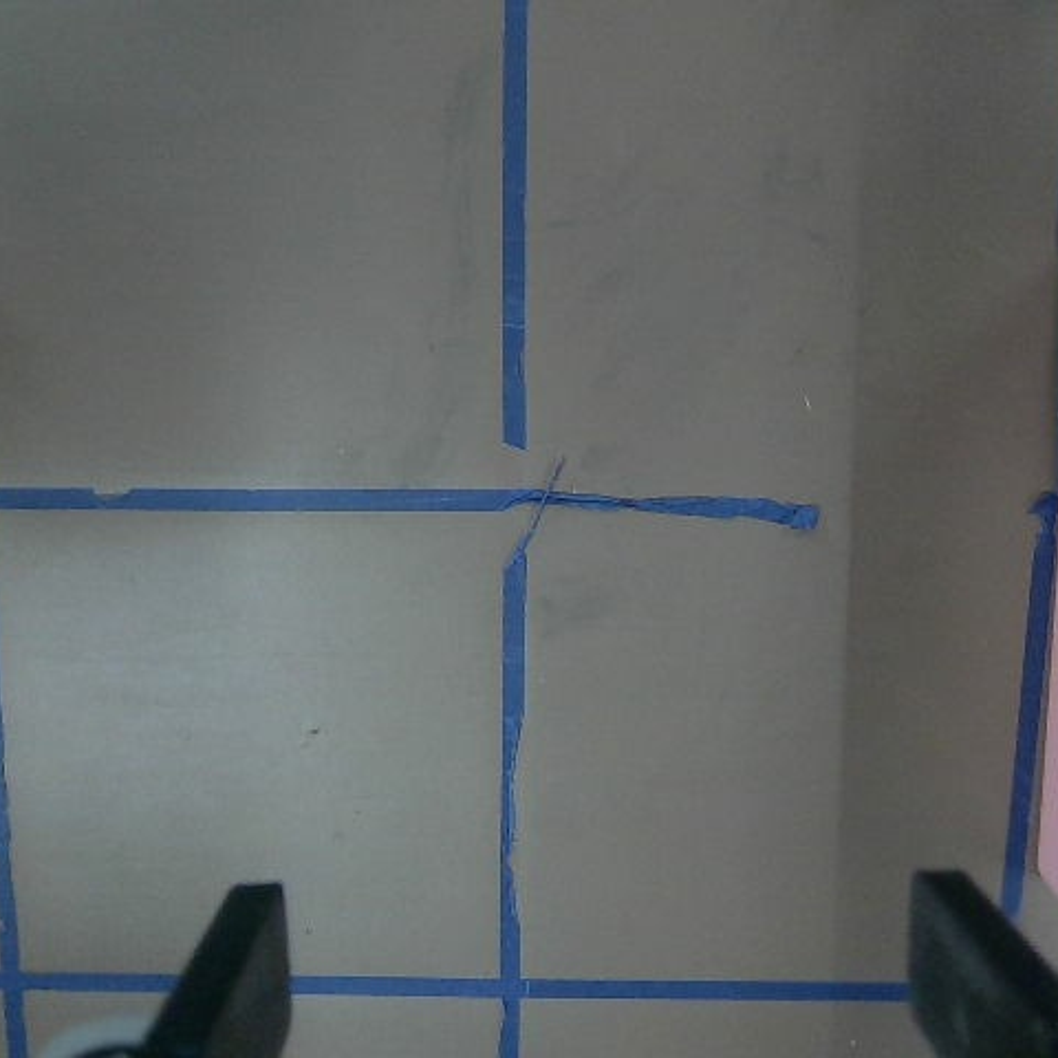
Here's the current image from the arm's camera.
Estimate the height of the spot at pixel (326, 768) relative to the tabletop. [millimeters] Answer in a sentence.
Its height is 0 mm.

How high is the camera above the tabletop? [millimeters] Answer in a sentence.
It's 453 mm up.

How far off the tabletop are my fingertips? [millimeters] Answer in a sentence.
The drop is 304 mm.

